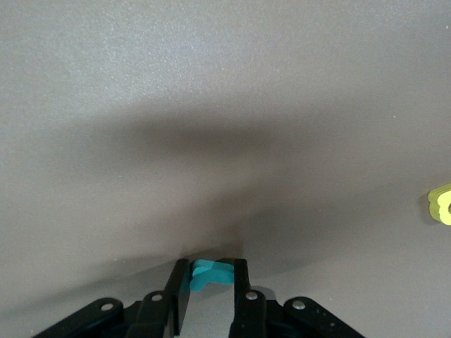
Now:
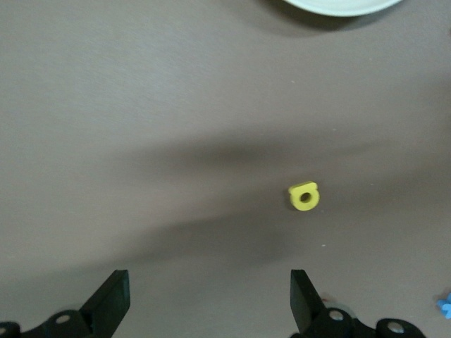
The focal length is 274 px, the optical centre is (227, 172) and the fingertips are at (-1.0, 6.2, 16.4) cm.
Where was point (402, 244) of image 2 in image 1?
out of view
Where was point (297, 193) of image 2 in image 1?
[444, 201]
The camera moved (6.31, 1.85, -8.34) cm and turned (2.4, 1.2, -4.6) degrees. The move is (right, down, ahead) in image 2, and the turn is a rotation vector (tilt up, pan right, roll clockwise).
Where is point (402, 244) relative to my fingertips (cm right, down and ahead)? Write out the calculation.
In image 1: out of view, so can't triangulate
Estimated depth ≈ 28.6 cm
Right of the camera ≈ 18.4 cm
Down from the camera ≈ 7.7 cm
From the fingertips = (right, down, depth) − fingertips = (18.4, 7.7, 28.6) − (-1.0, 6.2, 16.4) = (19.4, 1.5, 12.2) cm
If I closed now, would that point be between the fingertips? no
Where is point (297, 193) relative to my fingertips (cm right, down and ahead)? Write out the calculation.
In image 1: (444, 201)
Lens distortion: small
Without the rotation = (444, 201) rotated by (-2.4, -1.2, 4.6) degrees = (433, 229)
Disparity in x = 433 − 297 = 136 px
Pixels from centre = 433 − 227 = 206 px
Depth = (focal length × move right − pixels from centre × move ahead) ÷ disparity = (274 × 6.31 − 206 × (-8.34)) ÷ 136 = (1728.94 − (-1718.04)) ÷ 136 = 3446.98 ÷ 136 = 25.3 cm
Right of the camera = (x − centre x) × depth ÷ focal length = (297 − 227) × 25.3 ÷ 274 = 6.5 cm
Down from the camera = (y − centre y) × depth ÷ focal length = (193 − 172) × 25.3 ÷ 274 = 1.9 cm
From the fingertips = (right, down, depth) − fingertips = (6.5, 1.9, 25.3) − (-1.0, 6.2, 16.4) = (7.5, -4.3, 8.9) cm
If I closed now, would that point be between the fingertips? no
